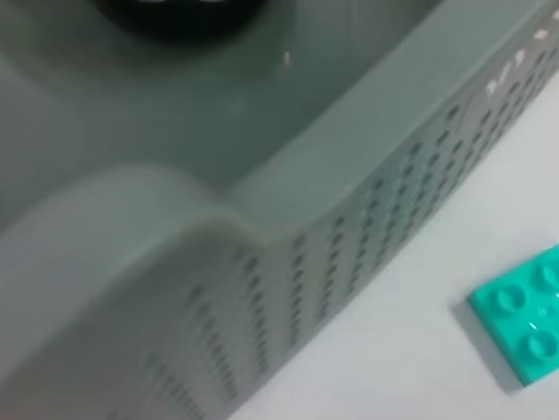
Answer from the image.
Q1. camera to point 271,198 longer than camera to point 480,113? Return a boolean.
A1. false

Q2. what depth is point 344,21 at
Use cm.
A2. 29.1 cm

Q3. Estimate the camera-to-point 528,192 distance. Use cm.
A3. 27.0 cm

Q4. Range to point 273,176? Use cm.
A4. 10.1 cm

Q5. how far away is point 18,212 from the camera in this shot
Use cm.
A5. 26.7 cm

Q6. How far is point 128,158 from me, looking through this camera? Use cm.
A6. 27.4 cm

